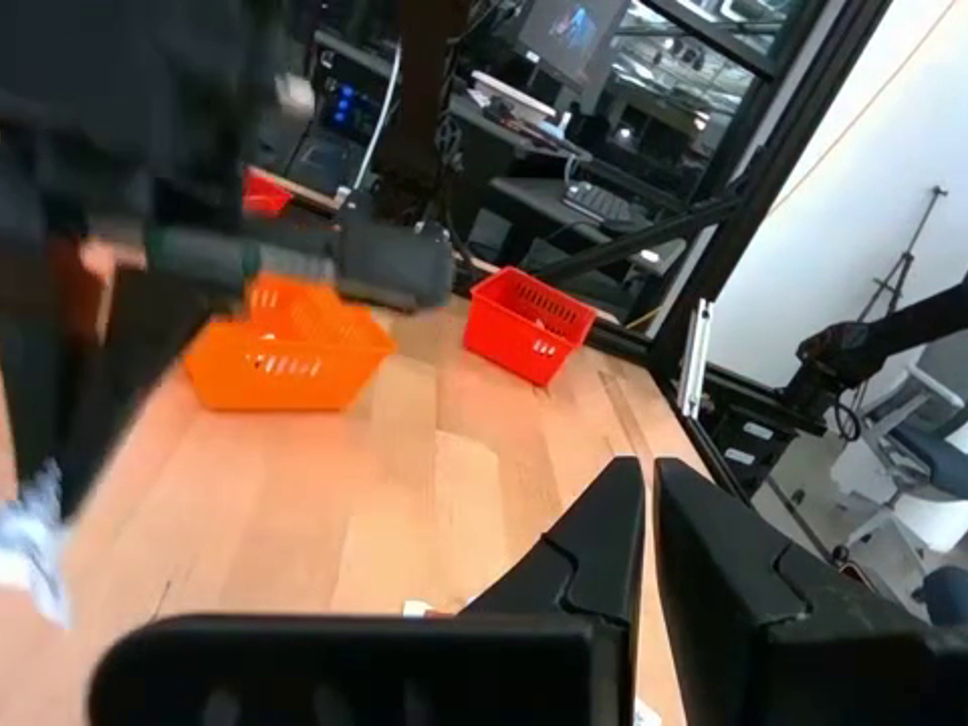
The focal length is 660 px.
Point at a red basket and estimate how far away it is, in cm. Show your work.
Pixel: (527, 323)
Opposite edges: (472, 298), (572, 351)
Apparent size = √((572 − 472)² + (351 − 298)²) = 113 px
True size ≈ 10.7 cm
Distance = focal length × true size ÷ apparent size = 660 × 10.7 ÷ 113 = 62.5 cm
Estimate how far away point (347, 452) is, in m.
0.408
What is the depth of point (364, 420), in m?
0.452
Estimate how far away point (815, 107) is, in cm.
64.8
